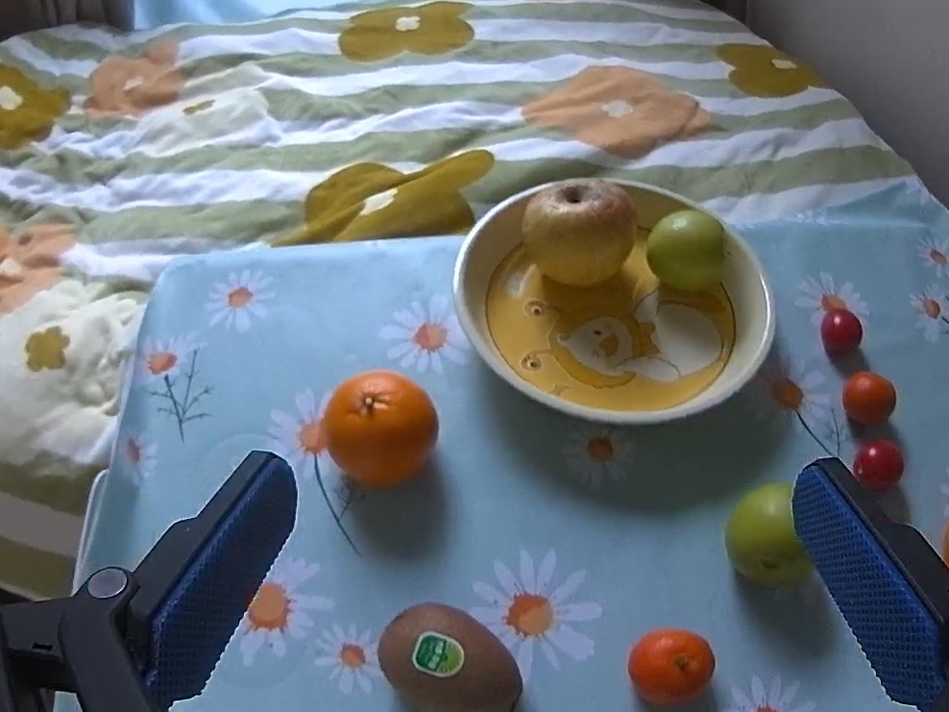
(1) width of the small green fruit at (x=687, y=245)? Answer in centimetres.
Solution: 5.1 cm
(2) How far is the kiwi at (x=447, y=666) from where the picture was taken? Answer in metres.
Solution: 0.205 m
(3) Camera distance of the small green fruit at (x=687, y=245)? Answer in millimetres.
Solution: 364 mm
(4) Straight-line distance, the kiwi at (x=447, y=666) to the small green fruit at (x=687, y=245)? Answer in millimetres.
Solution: 274 mm
